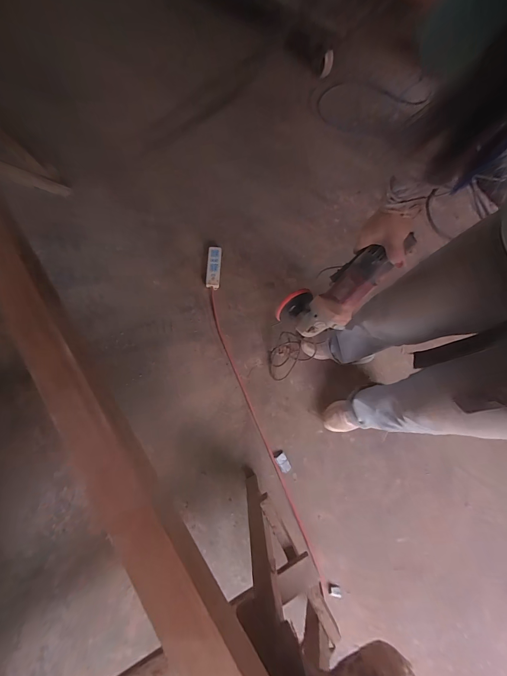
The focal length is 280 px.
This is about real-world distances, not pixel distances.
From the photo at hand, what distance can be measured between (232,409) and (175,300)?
1.606 ft

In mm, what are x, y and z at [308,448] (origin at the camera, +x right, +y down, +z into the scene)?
(187, 385, 1071)

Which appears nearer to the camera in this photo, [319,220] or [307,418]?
[307,418]

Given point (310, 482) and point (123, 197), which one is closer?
point (310, 482)

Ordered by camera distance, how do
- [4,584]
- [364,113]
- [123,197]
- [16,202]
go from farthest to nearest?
[364,113] → [123,197] → [16,202] → [4,584]

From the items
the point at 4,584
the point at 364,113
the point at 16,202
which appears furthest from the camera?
the point at 364,113

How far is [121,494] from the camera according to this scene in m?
0.380

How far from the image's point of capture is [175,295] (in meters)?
1.124

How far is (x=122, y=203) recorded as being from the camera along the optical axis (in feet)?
3.812

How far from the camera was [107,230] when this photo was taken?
1134mm

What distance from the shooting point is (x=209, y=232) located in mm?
1218

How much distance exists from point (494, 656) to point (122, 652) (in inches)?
45.02

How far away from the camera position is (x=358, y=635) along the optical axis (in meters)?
0.964

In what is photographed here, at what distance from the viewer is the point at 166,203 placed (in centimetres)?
126.3

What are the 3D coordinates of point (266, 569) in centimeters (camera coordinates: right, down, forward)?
(2.2, 52.1, 69.4)

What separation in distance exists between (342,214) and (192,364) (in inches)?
38.51

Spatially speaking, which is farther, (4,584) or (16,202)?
(16,202)

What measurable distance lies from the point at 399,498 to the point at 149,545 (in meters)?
0.992

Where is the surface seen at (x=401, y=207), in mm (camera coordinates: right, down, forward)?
(225, -207, 443)

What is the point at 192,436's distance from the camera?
1002 millimetres

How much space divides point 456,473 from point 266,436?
0.676m

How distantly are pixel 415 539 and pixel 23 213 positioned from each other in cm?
184.4

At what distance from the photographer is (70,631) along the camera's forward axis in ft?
2.844
